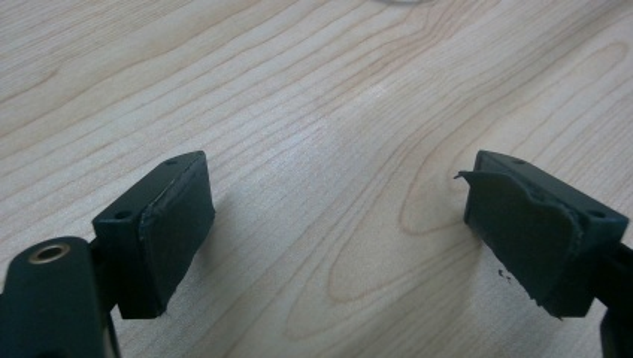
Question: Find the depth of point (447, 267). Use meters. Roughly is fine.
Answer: 0.10

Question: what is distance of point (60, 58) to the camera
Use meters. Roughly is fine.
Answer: 0.13

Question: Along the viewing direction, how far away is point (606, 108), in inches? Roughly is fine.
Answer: 5

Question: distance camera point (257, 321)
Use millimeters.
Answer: 90

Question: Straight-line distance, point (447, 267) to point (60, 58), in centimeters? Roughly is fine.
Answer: 16

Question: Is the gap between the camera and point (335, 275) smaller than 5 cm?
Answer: no

